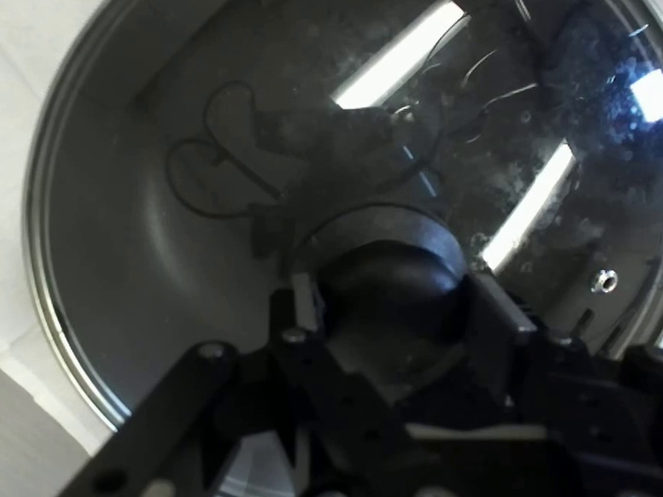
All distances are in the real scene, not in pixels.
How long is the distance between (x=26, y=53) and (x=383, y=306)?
23.9 cm

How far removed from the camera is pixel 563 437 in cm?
9.3

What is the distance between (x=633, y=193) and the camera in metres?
0.214

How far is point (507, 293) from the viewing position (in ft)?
0.520

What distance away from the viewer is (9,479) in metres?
0.358

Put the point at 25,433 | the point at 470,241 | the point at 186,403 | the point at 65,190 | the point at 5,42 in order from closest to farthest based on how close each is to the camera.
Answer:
the point at 186,403 < the point at 65,190 < the point at 470,241 < the point at 5,42 < the point at 25,433

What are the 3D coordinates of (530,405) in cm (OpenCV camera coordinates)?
(4.3, 3.4, 12.0)

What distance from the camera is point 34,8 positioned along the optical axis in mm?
263

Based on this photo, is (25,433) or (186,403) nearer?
(186,403)

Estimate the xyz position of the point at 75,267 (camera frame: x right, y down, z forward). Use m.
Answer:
(-0.095, 0.007, 0.194)

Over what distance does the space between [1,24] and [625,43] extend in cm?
28.4

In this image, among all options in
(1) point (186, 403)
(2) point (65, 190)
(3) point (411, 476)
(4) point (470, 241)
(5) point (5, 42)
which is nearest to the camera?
(3) point (411, 476)

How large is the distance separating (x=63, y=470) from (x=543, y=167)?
35.6 centimetres

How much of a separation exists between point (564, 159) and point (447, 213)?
0.049m

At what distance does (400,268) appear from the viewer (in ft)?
0.516

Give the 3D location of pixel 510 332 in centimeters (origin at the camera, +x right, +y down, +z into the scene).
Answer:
(4.5, 2.1, 13.9)

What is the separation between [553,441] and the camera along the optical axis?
0.096 m

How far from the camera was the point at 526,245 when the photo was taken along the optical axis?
212 millimetres

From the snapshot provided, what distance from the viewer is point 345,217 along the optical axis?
17.3 centimetres

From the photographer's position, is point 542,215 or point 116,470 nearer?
point 116,470

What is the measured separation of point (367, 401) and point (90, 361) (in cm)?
13.6

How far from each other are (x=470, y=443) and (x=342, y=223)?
8.8 cm
